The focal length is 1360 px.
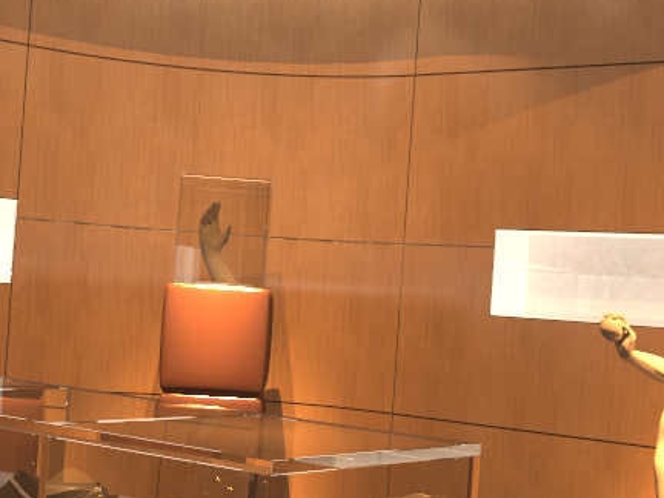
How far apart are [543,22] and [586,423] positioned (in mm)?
1847

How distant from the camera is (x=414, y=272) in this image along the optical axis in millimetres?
6632

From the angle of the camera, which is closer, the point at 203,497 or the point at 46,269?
the point at 203,497

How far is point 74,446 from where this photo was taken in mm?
2566

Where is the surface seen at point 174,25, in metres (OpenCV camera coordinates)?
(-0.79, -1.13, 7.06)

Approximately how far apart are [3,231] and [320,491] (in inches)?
184

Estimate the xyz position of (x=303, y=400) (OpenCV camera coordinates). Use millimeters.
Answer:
(-141, 767, 6925)

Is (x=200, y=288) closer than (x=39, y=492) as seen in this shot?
No

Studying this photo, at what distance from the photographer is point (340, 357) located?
6.86 m

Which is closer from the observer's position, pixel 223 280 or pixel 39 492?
pixel 39 492

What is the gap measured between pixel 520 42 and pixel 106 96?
2.10m

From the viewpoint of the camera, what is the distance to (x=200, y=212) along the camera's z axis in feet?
20.5

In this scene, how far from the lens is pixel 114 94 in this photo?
698 cm

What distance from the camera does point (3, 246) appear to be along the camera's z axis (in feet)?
22.0

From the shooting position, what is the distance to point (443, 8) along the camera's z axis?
6626mm

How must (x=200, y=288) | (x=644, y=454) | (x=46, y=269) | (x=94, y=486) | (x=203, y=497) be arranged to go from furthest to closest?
1. (x=46, y=269)
2. (x=200, y=288)
3. (x=644, y=454)
4. (x=94, y=486)
5. (x=203, y=497)

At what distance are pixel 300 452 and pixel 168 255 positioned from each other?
473cm

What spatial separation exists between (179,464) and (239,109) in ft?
15.8

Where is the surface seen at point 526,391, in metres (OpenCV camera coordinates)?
(0.89, 0.65, 6.16)

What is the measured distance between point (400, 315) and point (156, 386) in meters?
1.32

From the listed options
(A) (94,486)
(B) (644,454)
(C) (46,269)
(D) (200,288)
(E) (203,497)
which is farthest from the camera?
(C) (46,269)

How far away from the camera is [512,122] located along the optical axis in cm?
631

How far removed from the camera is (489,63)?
21.1 ft
